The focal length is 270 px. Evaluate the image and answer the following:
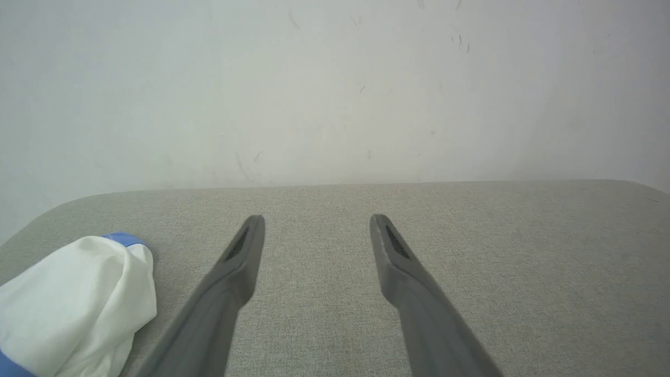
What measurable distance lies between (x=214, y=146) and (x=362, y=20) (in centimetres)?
35.2

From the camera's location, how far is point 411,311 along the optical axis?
0.234 ft

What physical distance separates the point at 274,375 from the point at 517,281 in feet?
0.780

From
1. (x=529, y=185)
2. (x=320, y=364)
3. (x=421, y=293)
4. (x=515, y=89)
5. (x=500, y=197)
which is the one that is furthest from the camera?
(x=515, y=89)

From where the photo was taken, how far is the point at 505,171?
63.3cm

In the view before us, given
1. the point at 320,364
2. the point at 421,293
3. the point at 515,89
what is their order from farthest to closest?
the point at 515,89 > the point at 320,364 > the point at 421,293

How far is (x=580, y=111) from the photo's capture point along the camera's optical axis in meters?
0.566

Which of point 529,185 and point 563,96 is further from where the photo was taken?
point 563,96

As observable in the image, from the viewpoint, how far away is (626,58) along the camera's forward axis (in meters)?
0.508

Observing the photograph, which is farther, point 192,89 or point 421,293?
point 192,89

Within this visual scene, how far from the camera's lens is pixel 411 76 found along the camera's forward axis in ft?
1.612

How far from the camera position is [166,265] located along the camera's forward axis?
0.909ft

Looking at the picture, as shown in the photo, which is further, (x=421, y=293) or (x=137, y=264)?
(x=137, y=264)

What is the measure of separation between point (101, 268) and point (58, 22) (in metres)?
0.460

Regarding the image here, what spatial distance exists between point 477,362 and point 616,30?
725mm

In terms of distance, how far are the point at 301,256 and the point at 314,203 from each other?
0.111 metres

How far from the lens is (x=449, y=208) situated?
15.09 inches

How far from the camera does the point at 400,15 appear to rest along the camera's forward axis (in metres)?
0.435

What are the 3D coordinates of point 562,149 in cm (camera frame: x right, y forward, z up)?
(51.4, 61.5, 8.8)

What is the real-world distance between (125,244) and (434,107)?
528 millimetres

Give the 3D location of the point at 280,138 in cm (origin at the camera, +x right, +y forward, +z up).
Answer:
(-10.8, 53.3, 9.7)

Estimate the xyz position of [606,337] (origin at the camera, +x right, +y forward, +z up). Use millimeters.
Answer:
(226, 221, -124)

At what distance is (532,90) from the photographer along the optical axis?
52.8 cm
